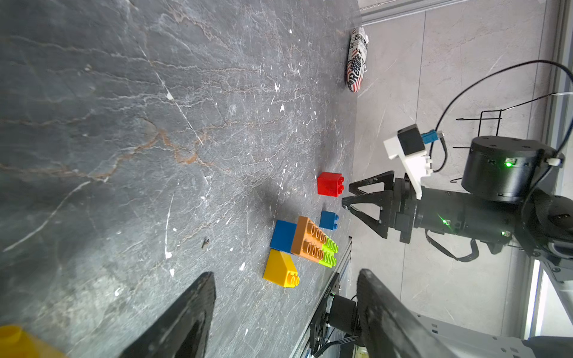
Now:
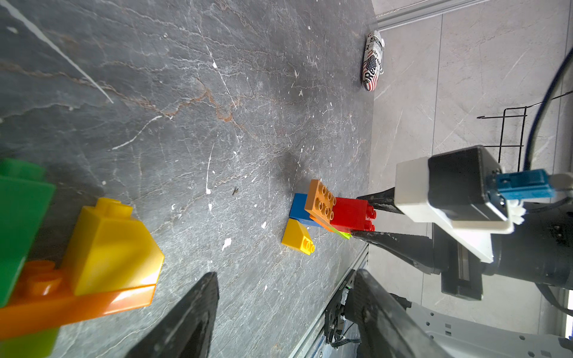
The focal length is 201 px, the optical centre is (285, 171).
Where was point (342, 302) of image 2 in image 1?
[327, 311]
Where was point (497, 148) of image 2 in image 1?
hidden
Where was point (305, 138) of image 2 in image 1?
[288, 157]
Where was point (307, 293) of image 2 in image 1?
[292, 315]
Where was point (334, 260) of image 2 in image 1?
[319, 271]
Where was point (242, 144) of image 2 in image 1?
[212, 185]
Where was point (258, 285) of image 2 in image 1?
[237, 333]
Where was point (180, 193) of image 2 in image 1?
[127, 272]
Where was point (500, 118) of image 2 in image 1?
[477, 120]
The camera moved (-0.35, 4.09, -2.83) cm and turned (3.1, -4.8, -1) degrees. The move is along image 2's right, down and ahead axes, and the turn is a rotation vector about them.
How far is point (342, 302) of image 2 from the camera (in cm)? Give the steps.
Same point in image 1: (327, 311)
Lens distortion: small, but non-square pixels can throw off triangulation
Depth ≈ 46.1 cm
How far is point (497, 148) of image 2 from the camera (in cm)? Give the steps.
Same point in image 1: hidden, so can't triangulate
Depth ≈ 55.6 cm
